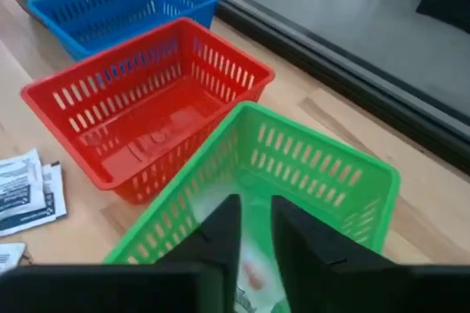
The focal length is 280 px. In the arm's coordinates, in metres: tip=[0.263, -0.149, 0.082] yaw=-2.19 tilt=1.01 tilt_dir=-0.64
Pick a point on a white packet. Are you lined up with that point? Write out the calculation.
White packet: at (3, 182)
Going straight down, the gripper lands at: (238, 272)
Offset right in the picture ≈ -0.178 m
Offset up in the picture ≈ 0.060 m
Picture right, in the arm's axes = (cos(yaw), sin(yaw)) = (cos(-2.19), sin(-2.19)) = (-0.580, -0.814)
Picture up, in the arm's axes = (-sin(yaw), cos(yaw)) = (0.814, -0.580)
Move = offset right × picture right + offset up × picture up = -0.178 × (-0.580, -0.814) + 0.060 × (0.814, -0.580) = (0.152, 0.110) m
New position = tip + move = (0.263, -0.149) + (0.152, 0.110) = (0.415, -0.039) m
Distance to move = √(0.152² + 0.110²) = 0.188 m
Lined up (within 0.02 m)? 0.188 ≥ 0.02, so no
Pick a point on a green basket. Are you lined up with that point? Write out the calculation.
Green basket: at (265, 156)
Going straight down, the gripper lands at: (238, 272)
Offset right in the picture ≈ 0.019 m
Offset up in the picture ≈ 0.080 m
Picture right, in the arm's axes = (cos(yaw), sin(yaw)) = (cos(-2.19), sin(-2.19)) = (-0.580, -0.814)
Picture up, in the arm's axes = (-sin(yaw), cos(yaw)) = (0.814, -0.580)
Move = offset right × picture right + offset up × picture up = 0.019 × (-0.580, -0.814) + 0.080 × (0.814, -0.580) = (0.054, -0.062) m
New position = tip + move = (0.263, -0.149) + (0.054, -0.062) = (0.317, -0.211) m
Distance to move = √(0.054² + (-0.062)²) = 0.082 m
Lined up (within 0.02 m)? 0.082 ≥ 0.02, so no
